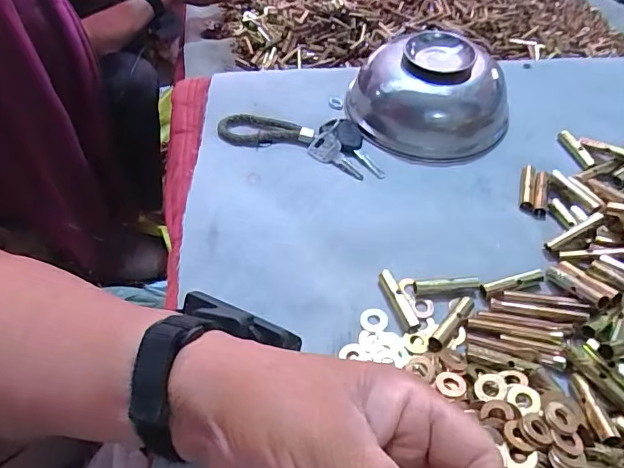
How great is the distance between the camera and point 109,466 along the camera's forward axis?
11.63 inches

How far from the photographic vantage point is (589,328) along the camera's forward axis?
0.949ft

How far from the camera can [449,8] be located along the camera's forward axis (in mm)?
876

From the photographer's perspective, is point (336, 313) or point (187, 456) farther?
point (336, 313)

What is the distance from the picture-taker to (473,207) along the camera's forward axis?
0.37 m

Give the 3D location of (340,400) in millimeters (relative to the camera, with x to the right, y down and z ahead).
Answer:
(11, 62, 181)

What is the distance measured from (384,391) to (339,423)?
0.03 meters

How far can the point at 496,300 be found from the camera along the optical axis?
311 mm

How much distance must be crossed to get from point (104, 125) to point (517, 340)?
0.69 meters

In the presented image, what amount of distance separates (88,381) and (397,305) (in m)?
0.18

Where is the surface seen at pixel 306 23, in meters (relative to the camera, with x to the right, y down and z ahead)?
(-0.010, -0.369, 0.847)

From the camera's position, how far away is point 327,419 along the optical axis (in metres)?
0.17

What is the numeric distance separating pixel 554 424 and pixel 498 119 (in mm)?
269

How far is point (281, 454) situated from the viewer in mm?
171

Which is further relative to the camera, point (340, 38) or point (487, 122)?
point (340, 38)

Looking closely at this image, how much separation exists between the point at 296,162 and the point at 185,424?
8.97 inches

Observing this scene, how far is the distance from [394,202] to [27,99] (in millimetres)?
628

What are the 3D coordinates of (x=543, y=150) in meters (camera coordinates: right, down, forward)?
(0.200, -0.072, 0.417)

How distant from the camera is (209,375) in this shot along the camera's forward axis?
201mm

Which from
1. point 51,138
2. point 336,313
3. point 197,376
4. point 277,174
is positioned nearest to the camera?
point 197,376

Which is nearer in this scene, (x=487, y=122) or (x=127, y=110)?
(x=487, y=122)

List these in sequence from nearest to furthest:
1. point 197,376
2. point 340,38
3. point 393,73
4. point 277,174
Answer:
point 197,376 → point 277,174 → point 393,73 → point 340,38

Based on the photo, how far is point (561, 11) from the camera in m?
1.01
